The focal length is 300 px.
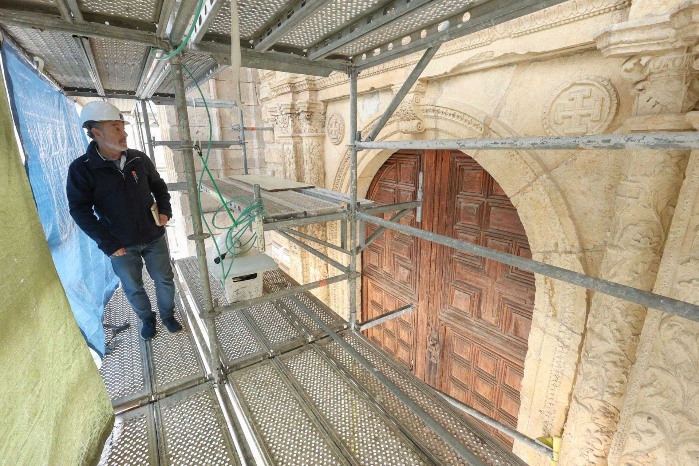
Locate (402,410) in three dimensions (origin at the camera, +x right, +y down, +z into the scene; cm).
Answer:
(31, 103, 174)

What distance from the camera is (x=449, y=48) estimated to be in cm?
252

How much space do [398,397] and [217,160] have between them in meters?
6.19

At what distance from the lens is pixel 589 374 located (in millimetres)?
1959

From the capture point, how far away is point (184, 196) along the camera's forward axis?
5.99 meters

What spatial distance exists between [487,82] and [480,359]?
8.66 feet

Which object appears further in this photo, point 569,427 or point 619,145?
point 569,427

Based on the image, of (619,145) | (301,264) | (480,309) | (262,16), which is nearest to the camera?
(619,145)

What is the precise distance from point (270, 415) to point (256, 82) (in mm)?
6708

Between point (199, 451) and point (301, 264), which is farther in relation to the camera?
point (301, 264)

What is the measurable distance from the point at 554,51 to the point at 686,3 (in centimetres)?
70

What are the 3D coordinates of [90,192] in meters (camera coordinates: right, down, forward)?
(-1.80, -0.28, 2.08)

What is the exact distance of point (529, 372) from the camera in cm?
248

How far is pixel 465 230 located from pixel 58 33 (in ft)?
11.4

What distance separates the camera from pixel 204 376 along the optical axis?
2012 millimetres

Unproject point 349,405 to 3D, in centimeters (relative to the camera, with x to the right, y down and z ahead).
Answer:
(0, 101, 176)

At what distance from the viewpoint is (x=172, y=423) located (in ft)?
5.50

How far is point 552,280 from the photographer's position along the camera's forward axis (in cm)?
223

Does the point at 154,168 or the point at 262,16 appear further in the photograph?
the point at 154,168

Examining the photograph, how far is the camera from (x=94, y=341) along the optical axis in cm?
224

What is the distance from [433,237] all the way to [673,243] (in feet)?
4.20

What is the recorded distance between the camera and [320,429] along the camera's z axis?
1.61m

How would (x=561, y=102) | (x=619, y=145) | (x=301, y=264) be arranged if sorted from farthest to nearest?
(x=301, y=264), (x=561, y=102), (x=619, y=145)
